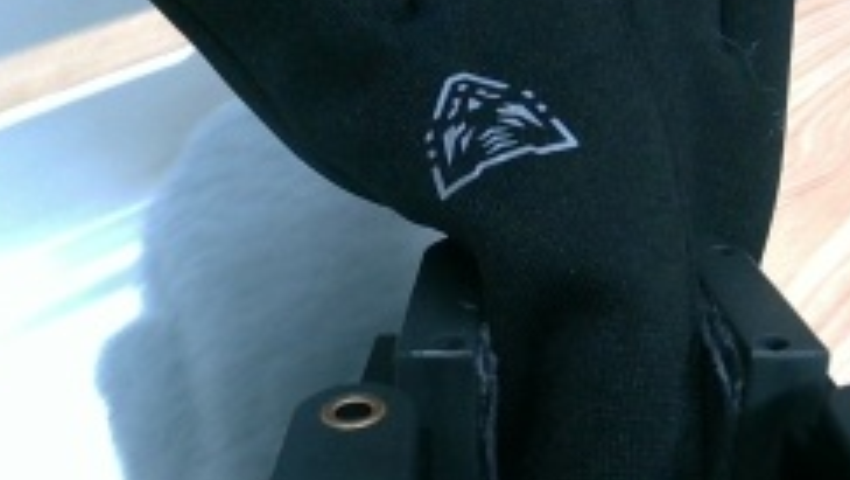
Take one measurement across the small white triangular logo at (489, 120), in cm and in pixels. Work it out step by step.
True size ≈ 1.5 cm
Opposite edges: (427, 146), (540, 100)
Apparent size = √((540 − 427)² + (146 − 100)²) = 122 px
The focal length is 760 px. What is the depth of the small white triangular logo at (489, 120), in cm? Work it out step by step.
Distance = focal length × true size ÷ apparent size = 760 × 1.5 ÷ 122 = 9.3 cm
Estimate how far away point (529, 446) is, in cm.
8.7
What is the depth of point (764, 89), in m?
0.127
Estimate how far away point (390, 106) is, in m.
0.096
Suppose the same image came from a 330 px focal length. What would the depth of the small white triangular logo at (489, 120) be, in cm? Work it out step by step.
Distance = focal length × true size ÷ apparent size = 330 × 1.5 ÷ 122 = 4.1 cm
